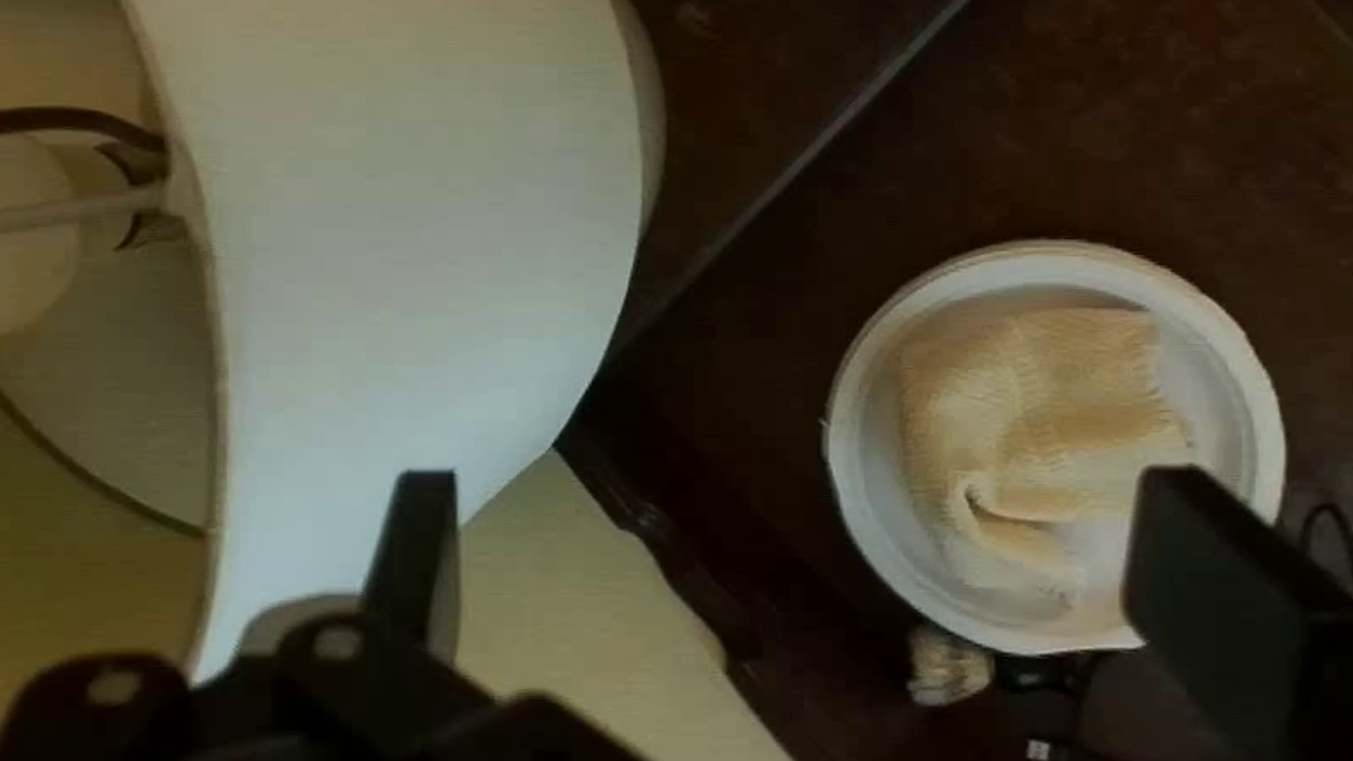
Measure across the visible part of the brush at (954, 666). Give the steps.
Physical size ≈ 5.4 cm
Edges: (911, 665), (995, 668)
Size in pixels = √((995 − 911)² + (668 − 665)²) = 84 px
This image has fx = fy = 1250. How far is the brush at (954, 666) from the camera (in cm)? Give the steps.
Distance from the camera = focal length × physical size ÷ size in pixels = 1250 × 5.4 ÷ 84 = 80.4 cm
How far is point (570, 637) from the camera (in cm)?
67.4
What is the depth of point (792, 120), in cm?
66.3
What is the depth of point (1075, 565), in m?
0.759
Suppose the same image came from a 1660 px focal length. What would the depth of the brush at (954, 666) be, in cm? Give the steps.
Distance from the camera = focal length × physical size ÷ size in pixels = 1660 × 5.4 ÷ 84 = 106.7 cm
